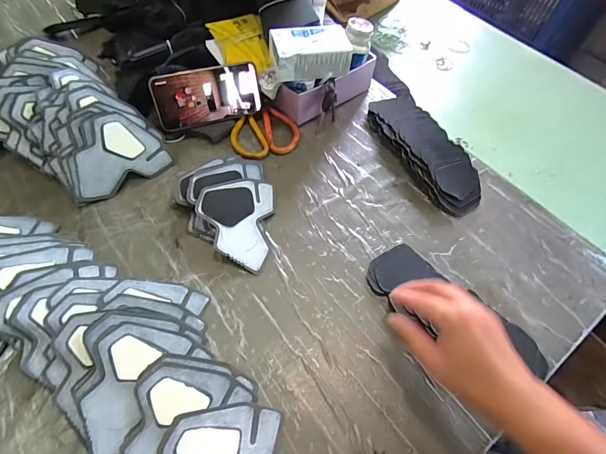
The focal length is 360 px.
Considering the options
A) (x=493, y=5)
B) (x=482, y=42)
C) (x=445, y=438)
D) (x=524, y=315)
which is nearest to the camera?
(x=445, y=438)

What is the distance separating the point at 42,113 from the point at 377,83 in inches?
20.23

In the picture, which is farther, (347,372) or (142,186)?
(142,186)

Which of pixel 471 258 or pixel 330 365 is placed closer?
pixel 330 365

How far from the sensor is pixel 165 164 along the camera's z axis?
0.523 m

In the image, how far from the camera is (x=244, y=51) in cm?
56.6

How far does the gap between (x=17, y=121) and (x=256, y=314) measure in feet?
1.412

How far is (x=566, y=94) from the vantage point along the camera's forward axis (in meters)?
0.726

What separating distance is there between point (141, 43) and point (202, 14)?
126 mm

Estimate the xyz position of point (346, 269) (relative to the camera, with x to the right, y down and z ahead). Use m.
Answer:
(0.054, 0.053, 0.446)

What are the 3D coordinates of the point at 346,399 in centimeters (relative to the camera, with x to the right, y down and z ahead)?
(4.4, 17.6, 36.4)

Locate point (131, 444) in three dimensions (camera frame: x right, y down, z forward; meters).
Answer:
(-0.155, 0.198, 0.324)

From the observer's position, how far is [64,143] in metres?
0.478

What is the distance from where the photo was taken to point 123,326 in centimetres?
35.6

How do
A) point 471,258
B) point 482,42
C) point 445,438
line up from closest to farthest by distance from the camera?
point 445,438 → point 471,258 → point 482,42

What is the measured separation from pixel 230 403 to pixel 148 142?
0.367 m

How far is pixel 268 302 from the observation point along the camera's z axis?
0.417 m

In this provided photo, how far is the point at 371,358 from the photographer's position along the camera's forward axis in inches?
15.28

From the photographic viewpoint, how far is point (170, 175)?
517 mm

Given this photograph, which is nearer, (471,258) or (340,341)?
(340,341)

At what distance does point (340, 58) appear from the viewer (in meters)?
0.504

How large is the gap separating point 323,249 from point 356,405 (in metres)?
0.183

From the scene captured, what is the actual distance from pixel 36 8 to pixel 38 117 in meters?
0.421
